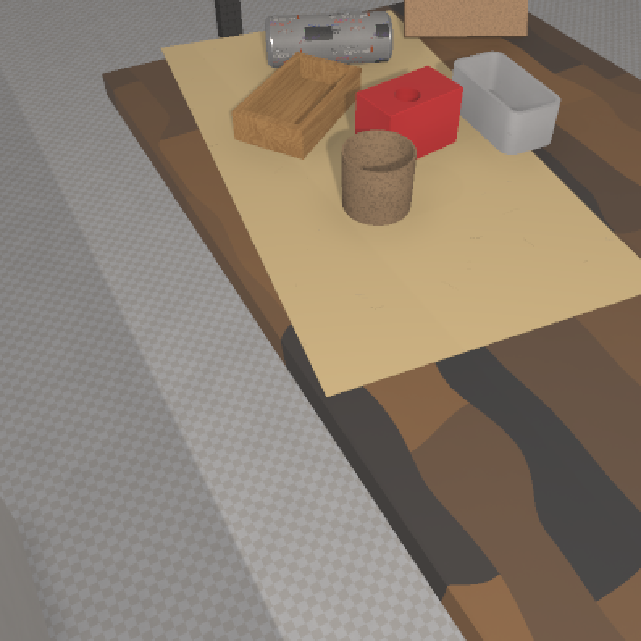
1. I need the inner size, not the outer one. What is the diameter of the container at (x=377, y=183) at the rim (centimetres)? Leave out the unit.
5.8
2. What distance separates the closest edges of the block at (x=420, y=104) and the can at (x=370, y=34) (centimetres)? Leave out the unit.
10.0
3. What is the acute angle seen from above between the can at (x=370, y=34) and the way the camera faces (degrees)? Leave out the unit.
85
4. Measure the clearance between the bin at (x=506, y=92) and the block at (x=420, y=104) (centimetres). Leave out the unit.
2.9
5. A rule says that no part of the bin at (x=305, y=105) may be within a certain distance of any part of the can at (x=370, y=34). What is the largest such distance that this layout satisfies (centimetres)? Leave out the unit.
0.6
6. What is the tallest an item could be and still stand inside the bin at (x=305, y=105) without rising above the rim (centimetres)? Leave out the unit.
2.3
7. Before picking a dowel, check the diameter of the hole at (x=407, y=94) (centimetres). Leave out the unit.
2.4
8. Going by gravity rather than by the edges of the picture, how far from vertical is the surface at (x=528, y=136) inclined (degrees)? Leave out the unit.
0
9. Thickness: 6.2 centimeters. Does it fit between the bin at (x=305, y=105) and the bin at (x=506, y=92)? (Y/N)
Y
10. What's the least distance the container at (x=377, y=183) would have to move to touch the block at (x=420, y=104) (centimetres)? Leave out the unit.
1.6
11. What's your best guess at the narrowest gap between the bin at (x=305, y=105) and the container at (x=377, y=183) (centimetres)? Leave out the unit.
6.1
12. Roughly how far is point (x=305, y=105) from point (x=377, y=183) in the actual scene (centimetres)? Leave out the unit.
19.0
